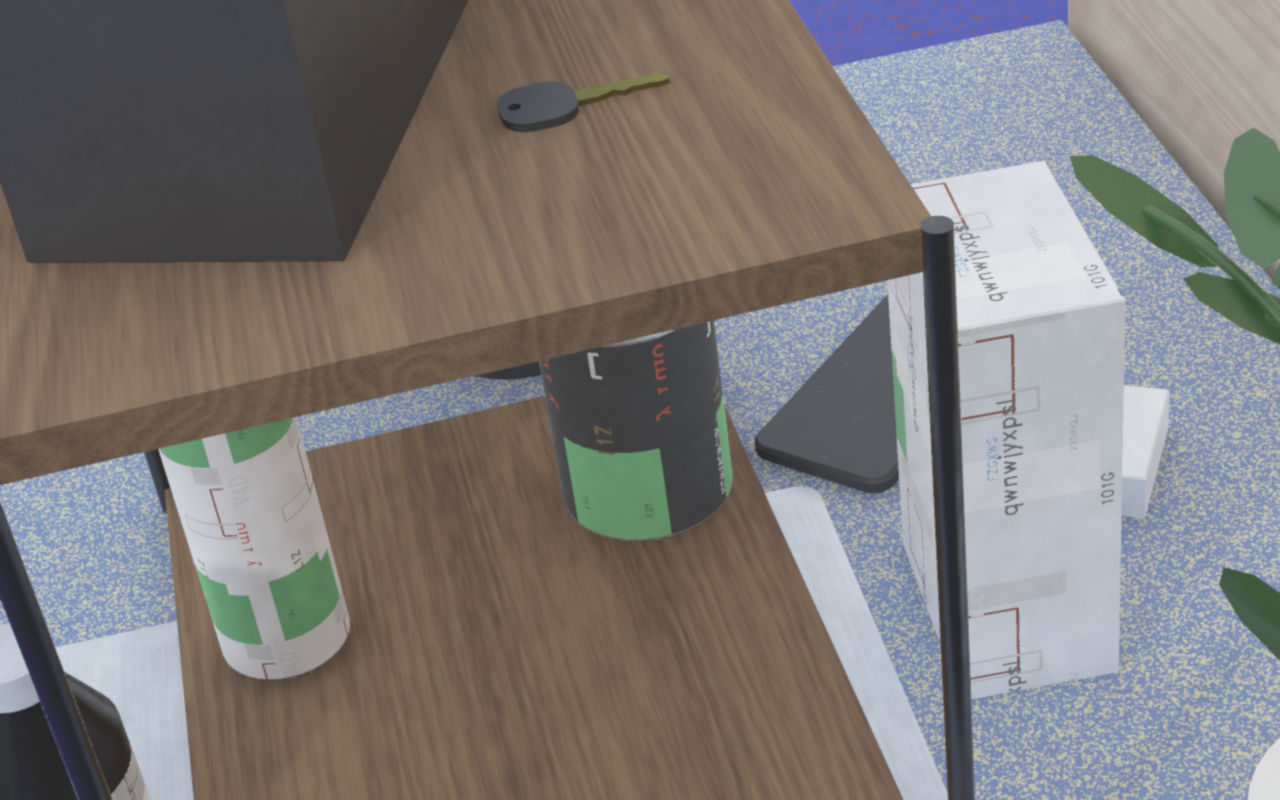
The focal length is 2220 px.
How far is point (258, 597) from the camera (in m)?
0.86
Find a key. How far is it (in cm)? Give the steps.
Pixel: (561, 101)
Endpoints: (499, 114), (669, 80)
Size in the image = sqrt((669 - 499)^2 + (114 - 80)^2) = 173 px
Actual size ≈ 5.2 cm
Depth = focal length * actual size / size in the image = 2220 * 5.2 / 173 = 66.7 cm
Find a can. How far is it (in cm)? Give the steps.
Pixel: (260, 549)
Endpoints: (197, 571), (327, 536)
Size in the image = sqrt((327 - 197)^2 + (571 - 536)^2) = 135 px
Actual size ≈ 5.2 cm
Depth = focal length * actual size / size in the image = 2220 * 5.2 / 135 = 85.5 cm
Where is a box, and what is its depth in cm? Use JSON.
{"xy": [1021, 430], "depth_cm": 78.5}
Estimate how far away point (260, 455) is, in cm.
82.8
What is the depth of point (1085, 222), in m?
1.12
